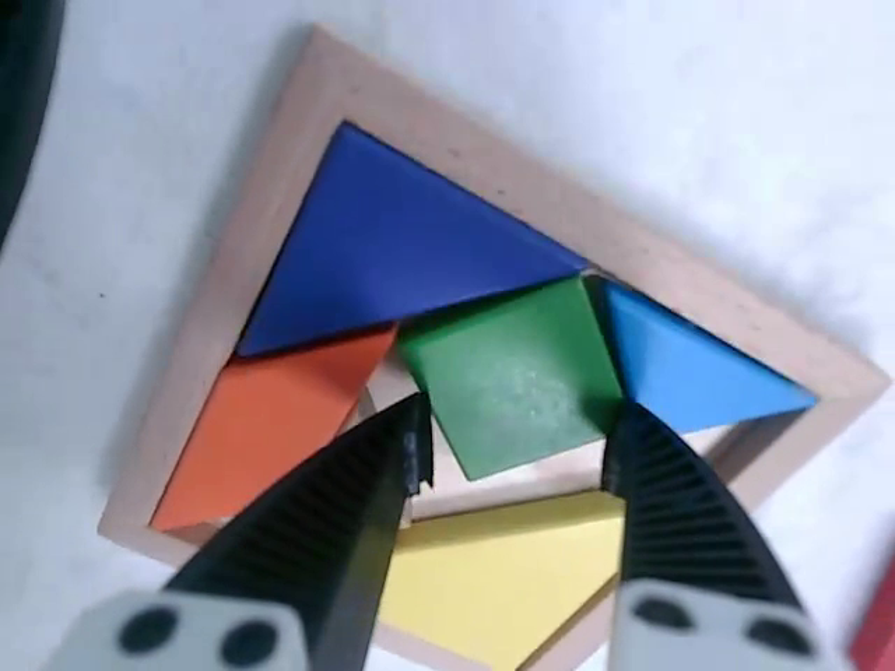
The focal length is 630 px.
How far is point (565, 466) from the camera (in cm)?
15.0
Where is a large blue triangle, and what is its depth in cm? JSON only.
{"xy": [389, 243], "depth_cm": 11.3}
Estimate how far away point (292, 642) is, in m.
0.073
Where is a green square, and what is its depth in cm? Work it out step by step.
Location: (518, 373)
Opposite edges: (432, 404), (606, 346)
Size in the image = √((606 - 432)² + (404 - 346)²) = 183 px
Real size ≈ 3.7 cm
Depth = focal length × real size / size in the image = 630 × 3.7 / 183 = 12.7 cm
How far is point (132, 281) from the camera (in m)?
0.127
